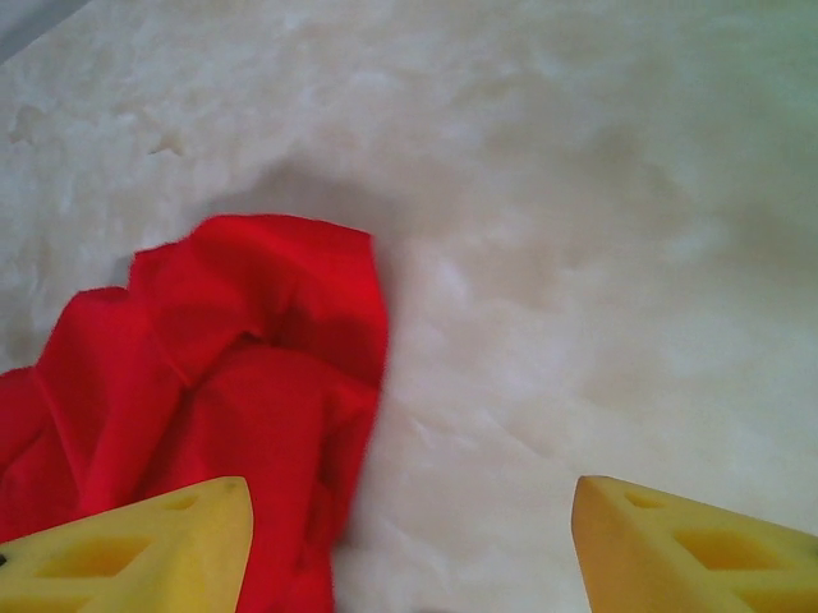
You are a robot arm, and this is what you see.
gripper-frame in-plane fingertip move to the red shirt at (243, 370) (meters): left: 0.062 / down: 0.029
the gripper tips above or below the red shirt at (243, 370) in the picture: below
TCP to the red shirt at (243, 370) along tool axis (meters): 0.090
